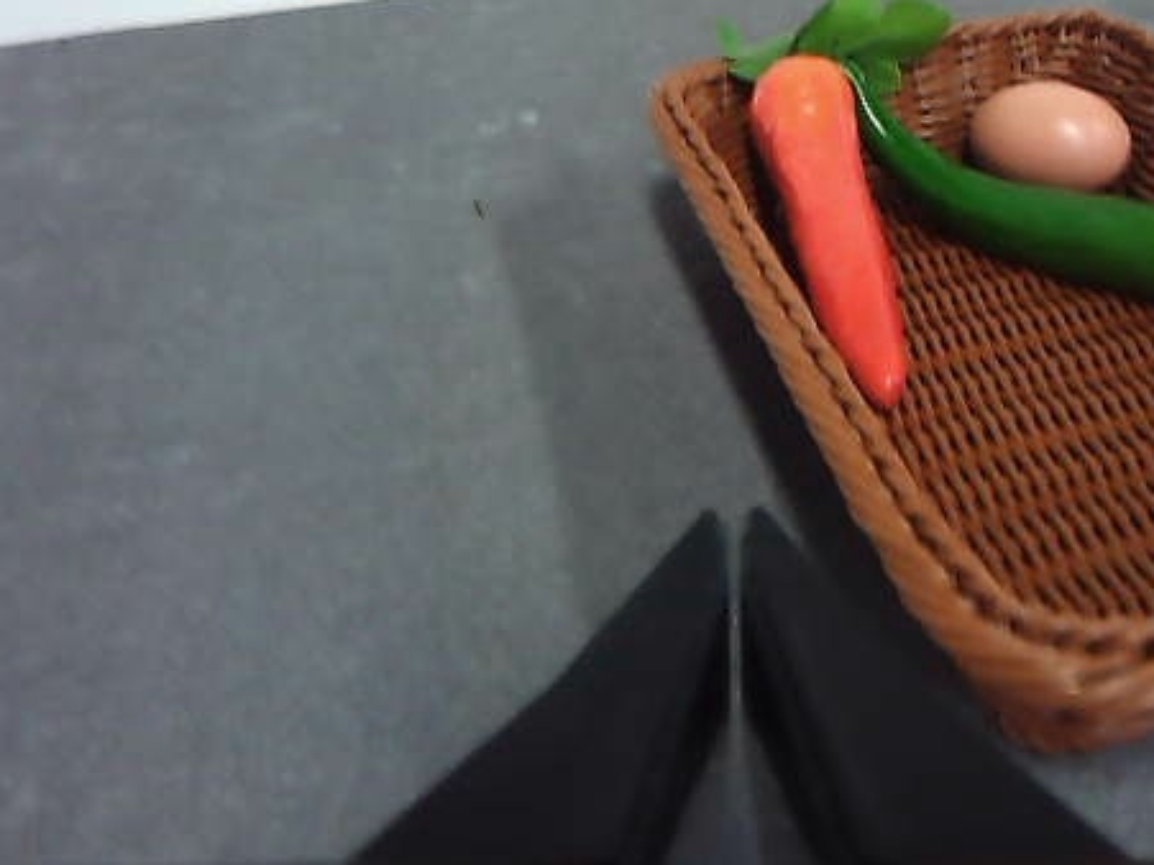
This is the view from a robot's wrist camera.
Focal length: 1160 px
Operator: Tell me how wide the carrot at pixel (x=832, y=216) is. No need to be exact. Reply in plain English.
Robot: Measured across, the carrot at pixel (x=832, y=216) comes to 3 cm.
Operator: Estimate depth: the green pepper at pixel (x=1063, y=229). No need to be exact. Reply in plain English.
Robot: Along the camera's viewing axis, the green pepper at pixel (x=1063, y=229) is 38 cm out.
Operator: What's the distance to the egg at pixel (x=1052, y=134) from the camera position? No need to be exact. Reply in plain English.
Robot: The camera sees the egg at pixel (x=1052, y=134) at a depth of 42 cm.
